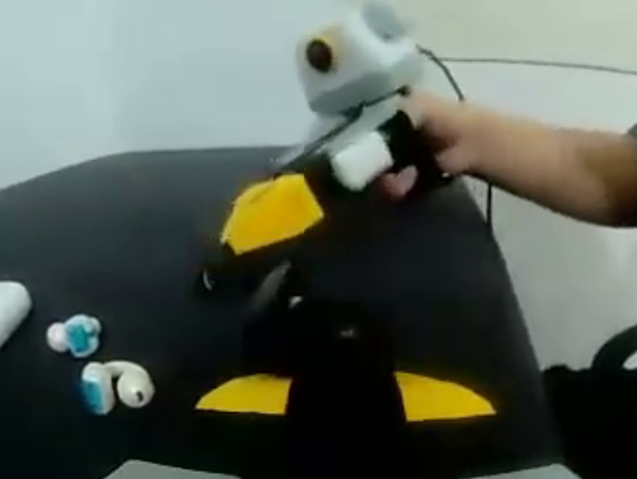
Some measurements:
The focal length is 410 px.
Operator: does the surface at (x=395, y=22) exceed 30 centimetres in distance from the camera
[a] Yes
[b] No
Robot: [b] No
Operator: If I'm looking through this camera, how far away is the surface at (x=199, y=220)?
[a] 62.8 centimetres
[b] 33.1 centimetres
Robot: [b] 33.1 centimetres
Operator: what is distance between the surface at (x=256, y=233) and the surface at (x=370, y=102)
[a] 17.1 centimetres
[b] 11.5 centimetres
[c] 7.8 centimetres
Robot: [b] 11.5 centimetres
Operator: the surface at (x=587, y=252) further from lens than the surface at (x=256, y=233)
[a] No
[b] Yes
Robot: [b] Yes
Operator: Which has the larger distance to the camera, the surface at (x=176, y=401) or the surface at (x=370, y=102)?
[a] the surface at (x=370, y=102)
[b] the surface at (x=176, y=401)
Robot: [a] the surface at (x=370, y=102)
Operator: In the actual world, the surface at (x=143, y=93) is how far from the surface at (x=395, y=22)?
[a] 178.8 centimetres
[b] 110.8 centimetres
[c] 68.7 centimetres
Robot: [c] 68.7 centimetres
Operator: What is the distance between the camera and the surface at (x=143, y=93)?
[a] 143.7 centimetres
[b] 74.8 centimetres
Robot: [b] 74.8 centimetres
